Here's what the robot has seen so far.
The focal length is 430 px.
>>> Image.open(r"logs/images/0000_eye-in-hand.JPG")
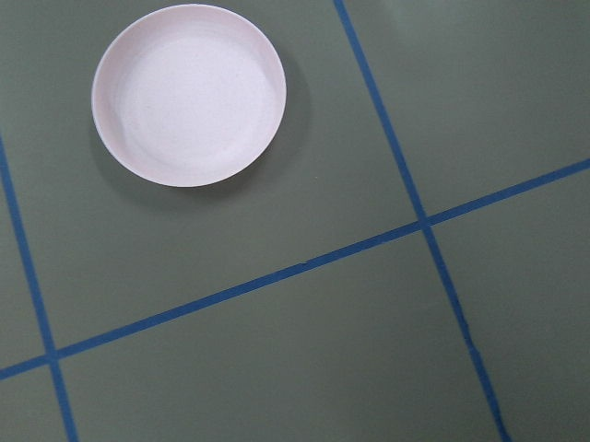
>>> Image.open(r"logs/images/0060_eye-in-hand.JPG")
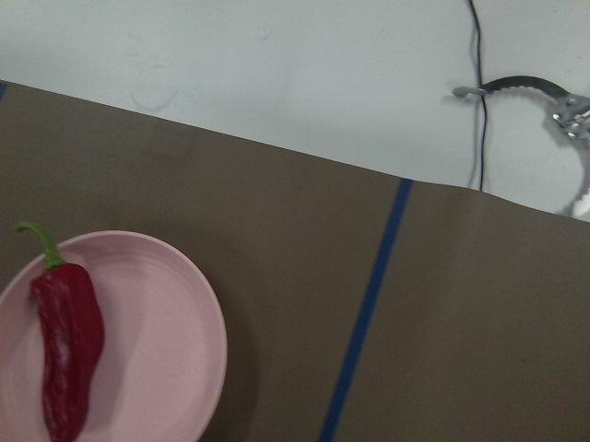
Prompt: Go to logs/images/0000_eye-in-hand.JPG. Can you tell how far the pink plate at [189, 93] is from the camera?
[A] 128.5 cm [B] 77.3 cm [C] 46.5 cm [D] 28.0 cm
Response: C

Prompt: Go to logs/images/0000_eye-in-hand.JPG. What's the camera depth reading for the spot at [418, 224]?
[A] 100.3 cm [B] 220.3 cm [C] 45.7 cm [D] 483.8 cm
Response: C

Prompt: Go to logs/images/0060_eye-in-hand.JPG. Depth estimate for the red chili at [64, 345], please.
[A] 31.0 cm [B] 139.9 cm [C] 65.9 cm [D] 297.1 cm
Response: A

